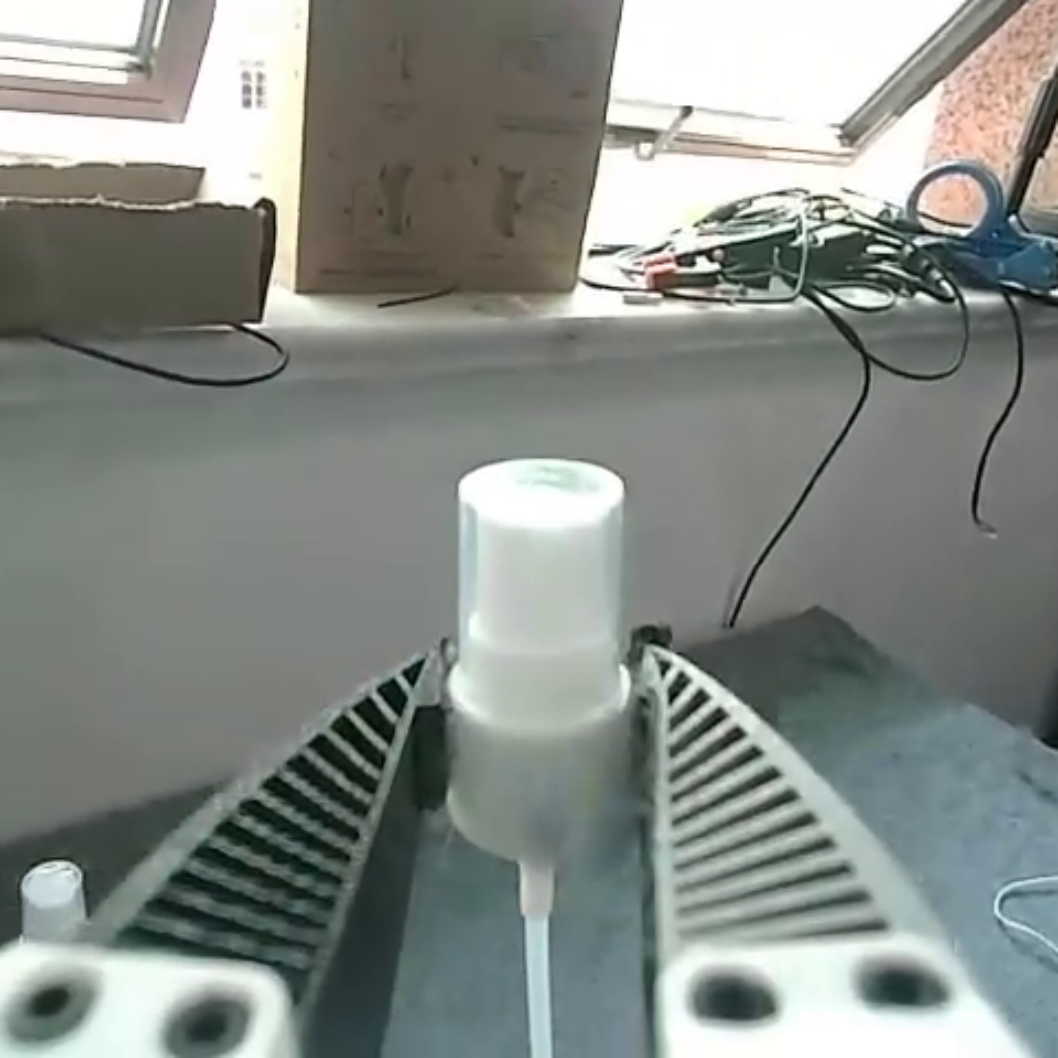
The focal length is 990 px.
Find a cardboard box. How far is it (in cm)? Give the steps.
Position in the image: (439, 122)
Edges: (270, 146), (598, 146)
Span in pixels = 598 - 270 = 328 px
Actual span ≈ 18.5 cm
Depth = focal length * actual span / span in pixels = 990 * 18.5 / 328 = 55.8 cm
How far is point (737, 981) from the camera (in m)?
0.077
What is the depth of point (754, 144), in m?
1.261
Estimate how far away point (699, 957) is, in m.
0.079
